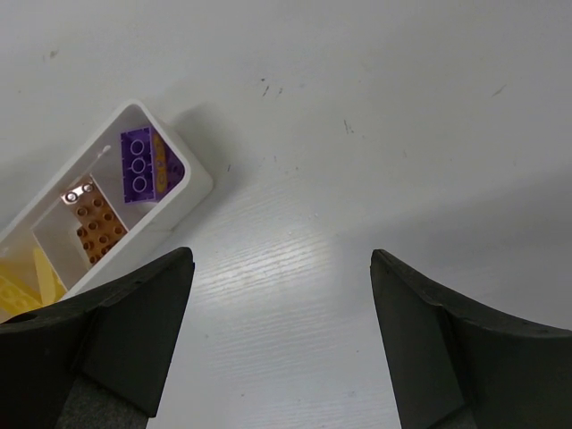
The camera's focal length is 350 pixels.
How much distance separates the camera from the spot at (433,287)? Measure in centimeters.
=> 9.8 cm
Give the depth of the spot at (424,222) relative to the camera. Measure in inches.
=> 11.2 in
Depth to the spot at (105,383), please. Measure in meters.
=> 0.083 m
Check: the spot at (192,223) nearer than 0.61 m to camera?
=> Yes
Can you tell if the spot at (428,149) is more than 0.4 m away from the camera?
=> No
